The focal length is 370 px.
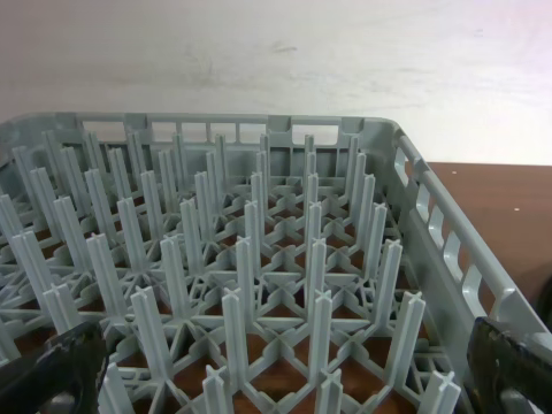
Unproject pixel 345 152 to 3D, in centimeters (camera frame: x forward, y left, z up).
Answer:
(51.0, -9.6, 7.5)

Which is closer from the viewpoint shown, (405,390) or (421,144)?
(405,390)

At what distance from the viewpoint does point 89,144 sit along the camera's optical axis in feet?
1.520

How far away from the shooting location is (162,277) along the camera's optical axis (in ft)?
1.161

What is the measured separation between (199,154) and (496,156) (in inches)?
18.79

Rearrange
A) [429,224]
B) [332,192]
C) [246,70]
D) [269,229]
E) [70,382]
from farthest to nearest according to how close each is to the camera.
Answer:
[246,70] → [332,192] → [269,229] → [429,224] → [70,382]

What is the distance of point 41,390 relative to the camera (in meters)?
0.073

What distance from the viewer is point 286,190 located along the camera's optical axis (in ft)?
1.632

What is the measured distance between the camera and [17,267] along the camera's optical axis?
36.1cm

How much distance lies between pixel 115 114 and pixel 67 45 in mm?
167

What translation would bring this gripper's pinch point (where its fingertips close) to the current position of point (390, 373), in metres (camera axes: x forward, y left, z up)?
(0.150, -0.074, -0.077)

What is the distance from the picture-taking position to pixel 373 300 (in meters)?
0.325

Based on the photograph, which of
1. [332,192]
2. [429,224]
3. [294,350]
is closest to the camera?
[294,350]

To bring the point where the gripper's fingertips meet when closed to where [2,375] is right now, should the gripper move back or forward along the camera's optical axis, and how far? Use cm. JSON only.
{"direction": "back", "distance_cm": 2.7}

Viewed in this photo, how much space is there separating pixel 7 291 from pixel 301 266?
0.264 meters

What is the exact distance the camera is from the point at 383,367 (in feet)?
0.889

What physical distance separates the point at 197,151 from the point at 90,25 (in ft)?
0.824

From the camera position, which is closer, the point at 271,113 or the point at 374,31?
the point at 374,31

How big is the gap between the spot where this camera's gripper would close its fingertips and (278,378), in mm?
193

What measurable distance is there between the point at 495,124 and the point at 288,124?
341 mm

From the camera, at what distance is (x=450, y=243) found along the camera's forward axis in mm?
286

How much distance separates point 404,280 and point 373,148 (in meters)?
0.207

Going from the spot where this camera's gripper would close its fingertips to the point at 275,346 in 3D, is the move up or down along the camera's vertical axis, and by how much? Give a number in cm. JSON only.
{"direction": "down", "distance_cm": 7.0}

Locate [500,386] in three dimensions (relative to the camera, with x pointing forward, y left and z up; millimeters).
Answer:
(80, -50, -40)

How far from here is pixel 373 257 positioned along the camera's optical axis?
328 mm

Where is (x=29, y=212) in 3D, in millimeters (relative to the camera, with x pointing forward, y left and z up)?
(445, 288, -6)

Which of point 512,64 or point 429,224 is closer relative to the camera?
point 429,224
